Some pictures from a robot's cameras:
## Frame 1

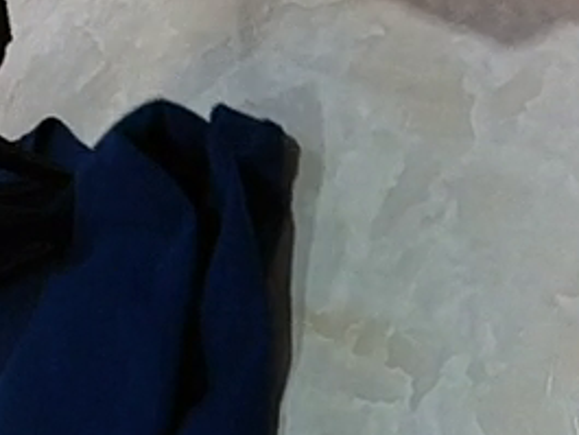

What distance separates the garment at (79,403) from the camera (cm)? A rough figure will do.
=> 24 cm
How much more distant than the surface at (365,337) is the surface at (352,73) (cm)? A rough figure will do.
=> 5 cm
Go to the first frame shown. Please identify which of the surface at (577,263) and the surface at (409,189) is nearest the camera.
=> the surface at (577,263)
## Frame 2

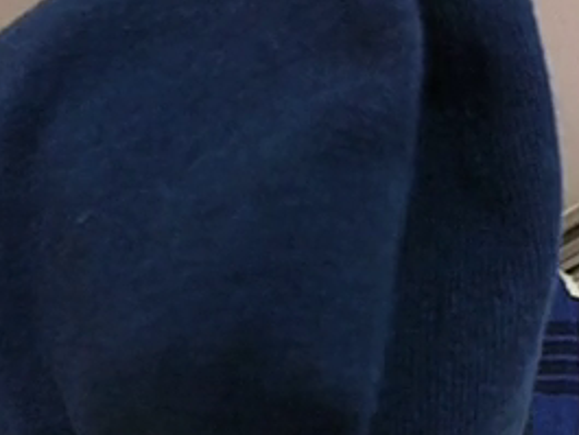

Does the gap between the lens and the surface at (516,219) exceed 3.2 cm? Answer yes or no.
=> yes
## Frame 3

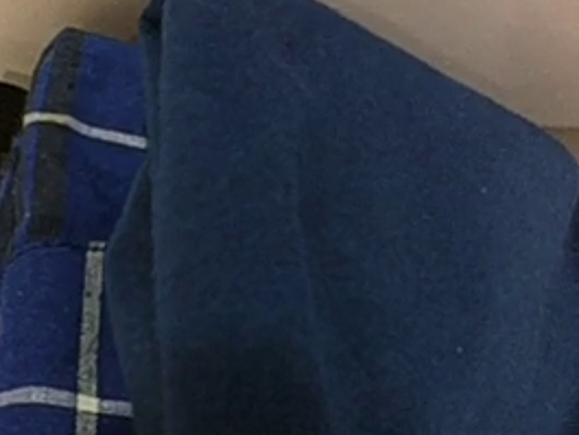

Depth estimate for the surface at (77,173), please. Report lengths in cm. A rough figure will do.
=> 15 cm
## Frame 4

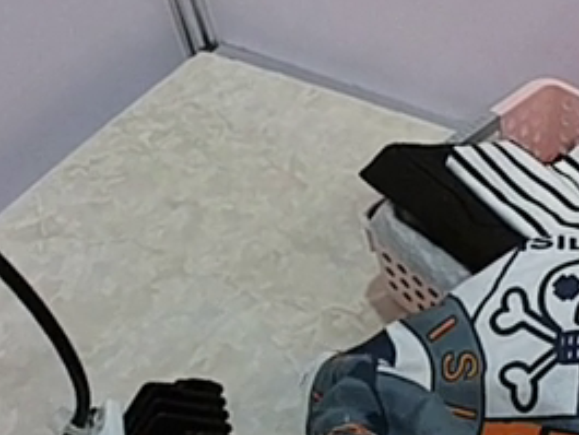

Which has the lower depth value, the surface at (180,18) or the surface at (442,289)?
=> the surface at (442,289)
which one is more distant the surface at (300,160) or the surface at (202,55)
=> the surface at (202,55)
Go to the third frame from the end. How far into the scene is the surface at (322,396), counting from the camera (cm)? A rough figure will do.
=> 7 cm
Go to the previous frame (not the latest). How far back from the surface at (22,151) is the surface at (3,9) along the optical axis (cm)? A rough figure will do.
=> 4 cm
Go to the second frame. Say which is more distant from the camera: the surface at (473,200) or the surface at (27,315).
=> the surface at (27,315)
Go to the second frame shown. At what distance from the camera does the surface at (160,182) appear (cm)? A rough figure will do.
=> 9 cm
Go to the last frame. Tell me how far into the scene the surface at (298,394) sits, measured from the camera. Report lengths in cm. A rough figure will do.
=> 50 cm
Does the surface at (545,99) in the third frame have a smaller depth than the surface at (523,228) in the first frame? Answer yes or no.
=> no
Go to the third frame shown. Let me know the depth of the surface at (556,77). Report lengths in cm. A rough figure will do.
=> 24 cm
